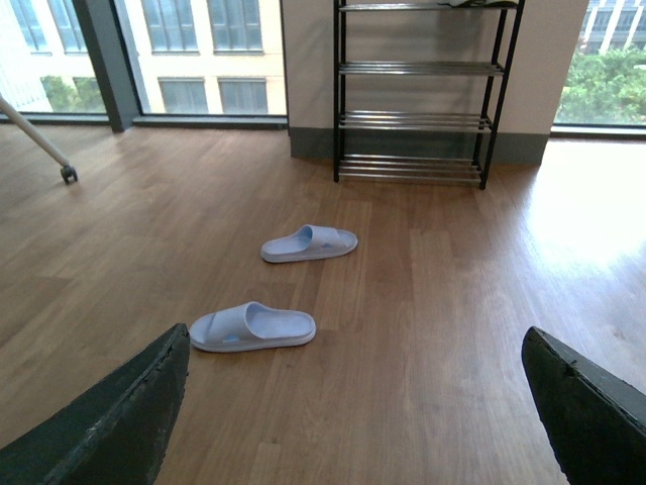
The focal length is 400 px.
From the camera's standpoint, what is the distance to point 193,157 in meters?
1.618

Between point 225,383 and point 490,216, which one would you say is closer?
point 225,383

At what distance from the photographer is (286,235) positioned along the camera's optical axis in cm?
110.2

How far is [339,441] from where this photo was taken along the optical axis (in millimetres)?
608

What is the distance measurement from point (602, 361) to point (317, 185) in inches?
36.92

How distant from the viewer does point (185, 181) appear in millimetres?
1415

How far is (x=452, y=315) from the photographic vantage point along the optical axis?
82.7cm

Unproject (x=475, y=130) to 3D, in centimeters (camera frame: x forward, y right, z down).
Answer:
(137.6, 52.5, -40.0)

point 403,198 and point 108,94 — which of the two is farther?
point 108,94

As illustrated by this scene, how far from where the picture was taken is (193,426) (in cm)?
63.4

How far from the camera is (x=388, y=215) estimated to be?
1191 millimetres

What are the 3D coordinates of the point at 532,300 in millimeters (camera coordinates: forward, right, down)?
(857, 449, 115)

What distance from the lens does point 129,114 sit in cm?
186.9

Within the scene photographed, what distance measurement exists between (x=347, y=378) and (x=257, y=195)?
0.775 m

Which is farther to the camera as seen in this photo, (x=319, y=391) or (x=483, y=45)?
(x=483, y=45)

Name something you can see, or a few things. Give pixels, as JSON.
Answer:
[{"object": "rack", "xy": [420, 68]}]

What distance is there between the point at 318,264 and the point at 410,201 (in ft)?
1.460

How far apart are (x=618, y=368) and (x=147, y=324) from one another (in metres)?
0.892
